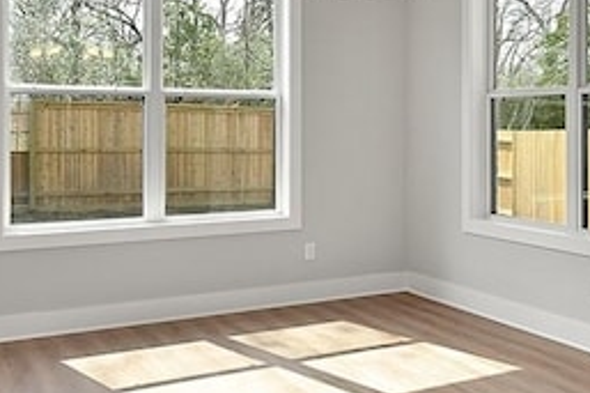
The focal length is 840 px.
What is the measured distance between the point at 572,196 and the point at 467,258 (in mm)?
1073

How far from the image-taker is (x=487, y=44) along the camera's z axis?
543cm

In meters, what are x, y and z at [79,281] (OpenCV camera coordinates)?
(-1.27, 0.49, 5.43)

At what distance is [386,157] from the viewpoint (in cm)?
620

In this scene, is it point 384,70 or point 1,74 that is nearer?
point 1,74

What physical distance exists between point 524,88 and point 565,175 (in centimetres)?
67

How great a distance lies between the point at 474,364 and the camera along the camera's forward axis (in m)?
4.38

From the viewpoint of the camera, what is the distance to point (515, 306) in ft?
16.7

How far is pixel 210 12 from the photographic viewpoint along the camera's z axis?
5.73m

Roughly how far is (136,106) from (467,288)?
2.46 metres

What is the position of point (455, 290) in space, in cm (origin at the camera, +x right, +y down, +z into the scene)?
(110, 64, 569)

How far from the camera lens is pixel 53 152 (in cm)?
542

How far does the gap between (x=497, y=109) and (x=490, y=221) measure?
75 centimetres

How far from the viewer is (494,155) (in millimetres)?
5436

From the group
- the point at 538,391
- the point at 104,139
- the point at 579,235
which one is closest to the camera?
the point at 538,391

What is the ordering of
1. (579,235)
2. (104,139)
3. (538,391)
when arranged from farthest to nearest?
(104,139) → (579,235) → (538,391)

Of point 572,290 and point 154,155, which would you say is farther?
point 154,155

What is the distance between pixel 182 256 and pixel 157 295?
0.28m

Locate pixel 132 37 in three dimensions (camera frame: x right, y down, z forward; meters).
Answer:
(-1.03, -1.03, 5.55)

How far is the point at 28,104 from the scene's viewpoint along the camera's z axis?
533 centimetres

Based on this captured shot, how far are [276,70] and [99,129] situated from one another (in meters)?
1.25

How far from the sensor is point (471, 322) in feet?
17.2

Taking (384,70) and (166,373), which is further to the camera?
(384,70)
